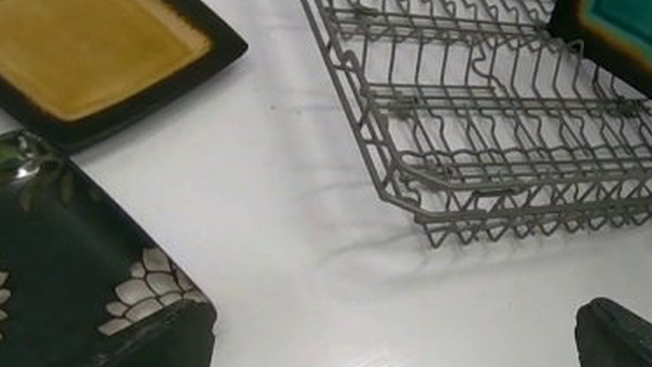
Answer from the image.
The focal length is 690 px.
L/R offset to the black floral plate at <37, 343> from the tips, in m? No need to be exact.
It's 0.22 m left.
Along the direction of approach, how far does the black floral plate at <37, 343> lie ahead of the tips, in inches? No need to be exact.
5 in forward.
